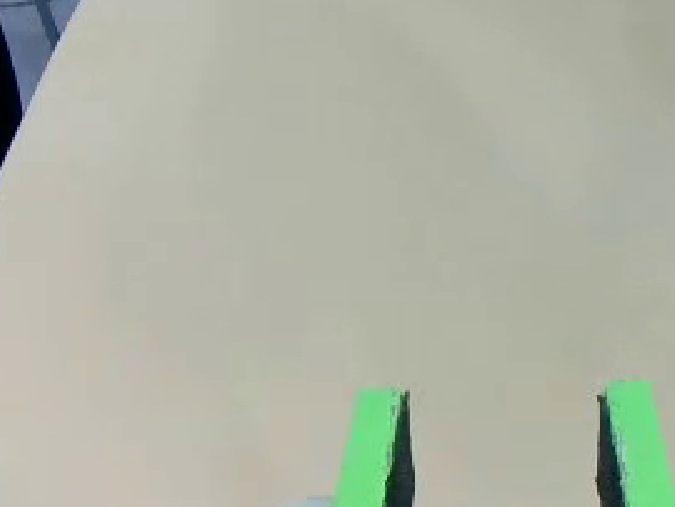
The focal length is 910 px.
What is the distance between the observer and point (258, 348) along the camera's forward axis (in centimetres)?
42.7

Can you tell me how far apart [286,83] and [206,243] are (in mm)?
107

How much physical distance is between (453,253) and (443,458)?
102 mm

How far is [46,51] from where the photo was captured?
189.3cm

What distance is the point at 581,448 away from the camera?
0.371 m

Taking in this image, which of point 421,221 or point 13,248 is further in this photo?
point 13,248

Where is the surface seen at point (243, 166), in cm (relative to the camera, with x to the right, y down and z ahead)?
(-5.1, -4.6, 48.2)

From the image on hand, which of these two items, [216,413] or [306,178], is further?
[306,178]

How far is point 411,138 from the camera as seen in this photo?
470 millimetres

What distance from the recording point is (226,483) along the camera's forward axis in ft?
1.301

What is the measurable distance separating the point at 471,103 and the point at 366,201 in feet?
0.263

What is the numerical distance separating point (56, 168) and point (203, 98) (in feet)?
0.312

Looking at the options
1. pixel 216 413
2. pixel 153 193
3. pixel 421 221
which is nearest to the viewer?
pixel 216 413

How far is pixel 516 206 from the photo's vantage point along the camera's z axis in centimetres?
43.8

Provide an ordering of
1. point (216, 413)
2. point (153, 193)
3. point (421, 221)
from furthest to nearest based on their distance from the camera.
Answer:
point (153, 193)
point (421, 221)
point (216, 413)

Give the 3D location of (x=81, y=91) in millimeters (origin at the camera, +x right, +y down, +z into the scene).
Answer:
(-159, -96, 538)

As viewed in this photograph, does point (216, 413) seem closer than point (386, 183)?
Yes

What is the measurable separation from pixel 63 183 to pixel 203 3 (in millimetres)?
146

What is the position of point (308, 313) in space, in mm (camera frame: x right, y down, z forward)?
(-14, 28, 430)

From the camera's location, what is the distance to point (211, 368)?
42.7 centimetres

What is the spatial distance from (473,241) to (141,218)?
6.97 inches

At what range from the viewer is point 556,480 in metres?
0.367

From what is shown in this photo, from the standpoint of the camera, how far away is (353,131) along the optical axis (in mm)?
480
